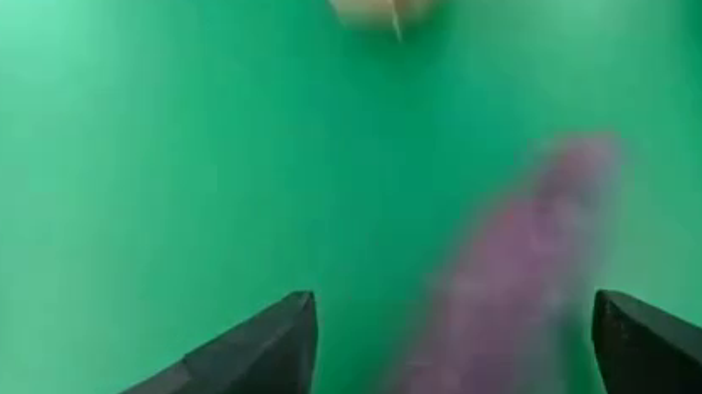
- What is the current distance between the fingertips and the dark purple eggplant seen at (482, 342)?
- The distance separating the dark purple eggplant seen at (482, 342) from the fingertips is 1.3 centimeters.
